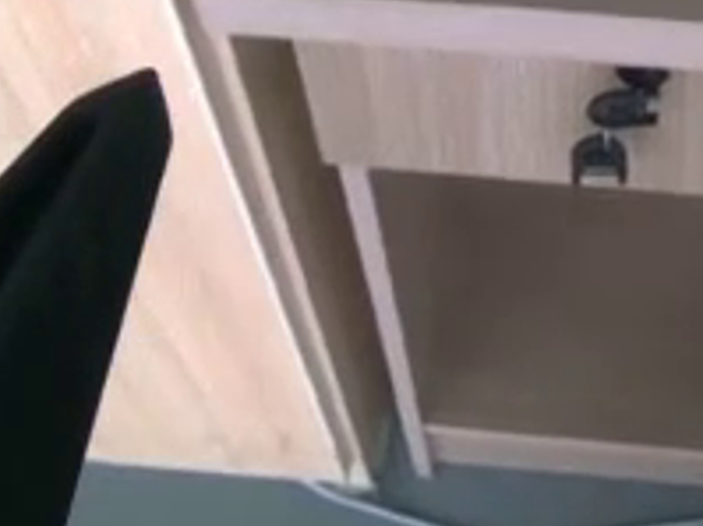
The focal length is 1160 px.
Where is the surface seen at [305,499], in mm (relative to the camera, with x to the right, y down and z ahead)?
(-37, 210, 1074)

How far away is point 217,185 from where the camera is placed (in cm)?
57.7

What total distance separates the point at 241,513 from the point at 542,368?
307 mm

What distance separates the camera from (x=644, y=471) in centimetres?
99.8

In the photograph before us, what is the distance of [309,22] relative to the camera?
438 mm

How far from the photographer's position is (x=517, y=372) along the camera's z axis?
0.964 meters

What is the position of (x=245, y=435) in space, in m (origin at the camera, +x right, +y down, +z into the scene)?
(-0.077, 0.131, 0.921)

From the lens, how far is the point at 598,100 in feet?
1.458

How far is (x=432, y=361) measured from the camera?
962 millimetres

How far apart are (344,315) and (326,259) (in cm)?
9.4

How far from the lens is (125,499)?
3.594 ft

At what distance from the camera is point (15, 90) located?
0.526 meters

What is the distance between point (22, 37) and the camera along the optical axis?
49.1 cm

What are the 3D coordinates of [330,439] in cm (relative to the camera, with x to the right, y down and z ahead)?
(-1.3, 13.1, 89.4)

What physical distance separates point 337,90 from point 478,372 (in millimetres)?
506
